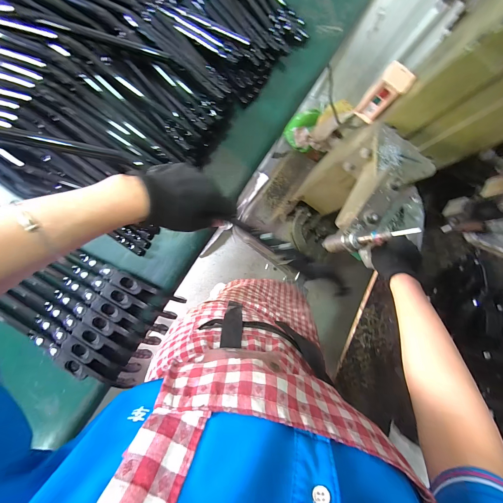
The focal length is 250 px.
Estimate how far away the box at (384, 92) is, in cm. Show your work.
Edges: (406, 67), (363, 120)
Physical size ≈ 14.1 cm
Size in pixels = sqrt((406 - 363)^2 + (120 - 67)^2) = 68 px
Depth = focal length * physical size / size in pixels = 250 * 14.1 / 68 = 51.8 cm
